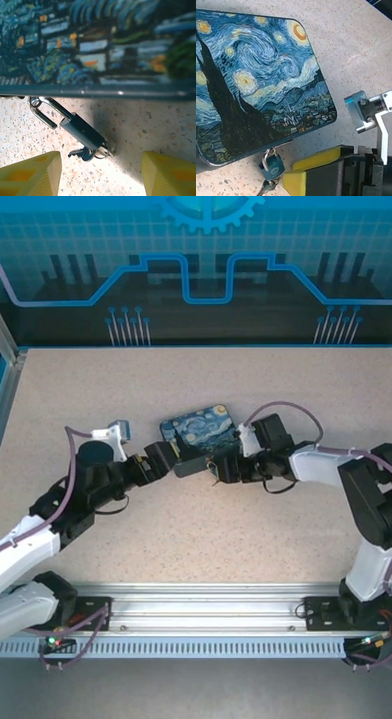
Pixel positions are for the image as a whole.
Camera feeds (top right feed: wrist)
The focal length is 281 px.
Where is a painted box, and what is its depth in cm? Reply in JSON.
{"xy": [238, 80], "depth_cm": 23.7}
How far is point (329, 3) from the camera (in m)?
0.560
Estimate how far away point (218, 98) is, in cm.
21.7
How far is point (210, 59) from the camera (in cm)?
22.3
